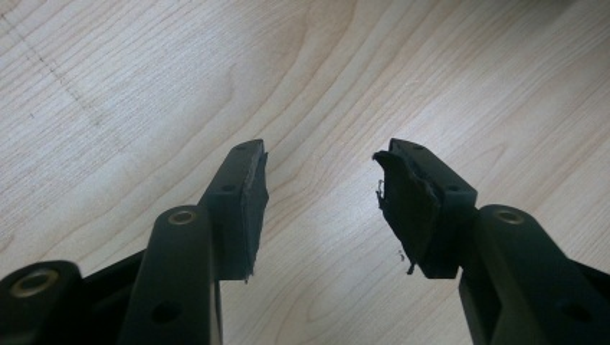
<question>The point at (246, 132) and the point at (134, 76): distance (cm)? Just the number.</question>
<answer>6.4</answer>
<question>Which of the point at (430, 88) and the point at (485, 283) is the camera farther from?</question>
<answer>point at (430, 88)</answer>
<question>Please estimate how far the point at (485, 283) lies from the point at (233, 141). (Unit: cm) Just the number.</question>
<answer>13.0</answer>
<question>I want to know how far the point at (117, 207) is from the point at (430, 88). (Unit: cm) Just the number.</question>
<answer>18.2</answer>
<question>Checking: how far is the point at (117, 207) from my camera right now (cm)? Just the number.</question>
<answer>15.7</answer>
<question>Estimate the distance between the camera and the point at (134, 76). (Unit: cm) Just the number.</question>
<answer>16.0</answer>
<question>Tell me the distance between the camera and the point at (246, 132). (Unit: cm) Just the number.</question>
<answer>16.6</answer>
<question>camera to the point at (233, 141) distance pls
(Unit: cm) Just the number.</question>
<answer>16.5</answer>
